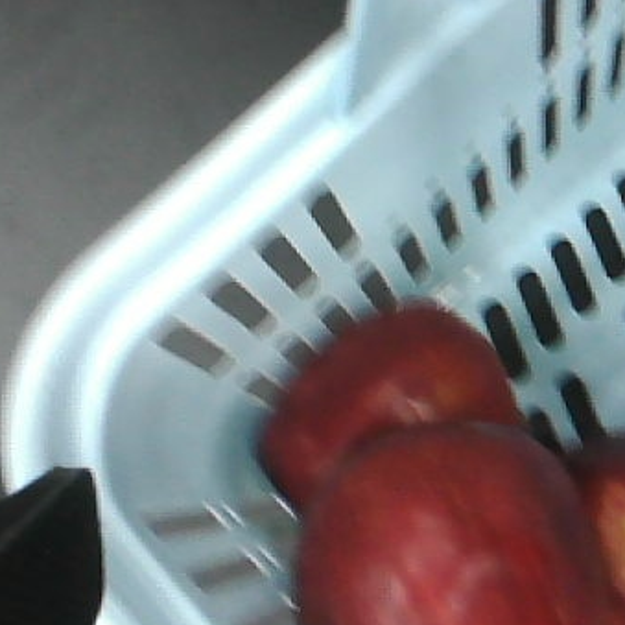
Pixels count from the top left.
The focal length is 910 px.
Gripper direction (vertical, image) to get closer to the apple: down.
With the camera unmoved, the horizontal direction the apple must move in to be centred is left.
